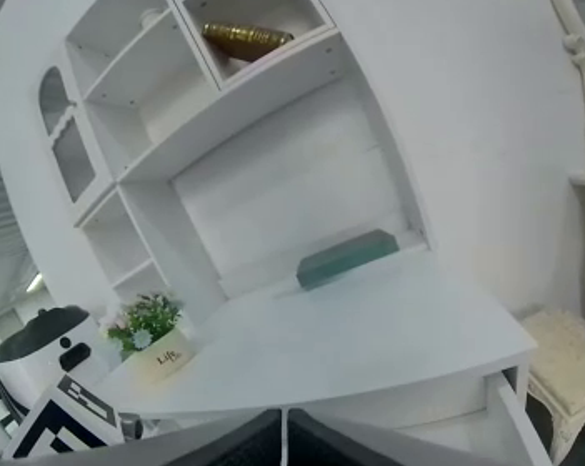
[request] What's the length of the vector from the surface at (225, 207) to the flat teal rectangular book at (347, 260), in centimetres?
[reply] 48.2
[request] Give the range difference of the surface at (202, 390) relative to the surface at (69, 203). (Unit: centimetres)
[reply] -38.0
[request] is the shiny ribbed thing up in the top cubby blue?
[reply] No, it's gold.
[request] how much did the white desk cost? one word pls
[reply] Unknown
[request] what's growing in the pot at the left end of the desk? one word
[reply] Plant
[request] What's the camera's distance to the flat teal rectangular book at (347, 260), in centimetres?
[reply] 58.8
